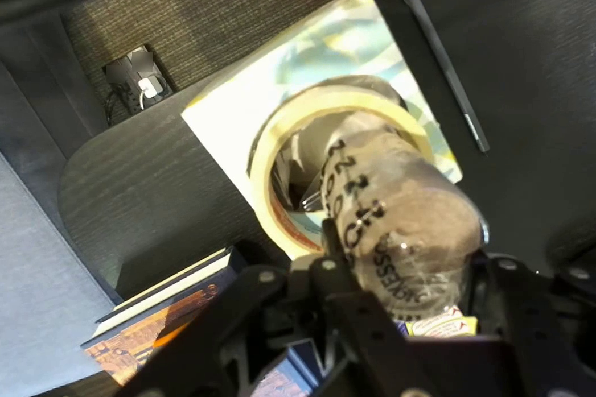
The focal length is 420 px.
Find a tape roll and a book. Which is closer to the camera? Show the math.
Tape roll: pixel (320, 101), depth ≈ 20.2 cm
Book: pixel (120, 346), depth ≈ 36.5 cm
Depths: 20.2 < 36.5
Closer to the camera: tape roll
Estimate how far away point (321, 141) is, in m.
0.245
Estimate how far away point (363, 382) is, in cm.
7.9
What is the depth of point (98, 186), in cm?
36.3
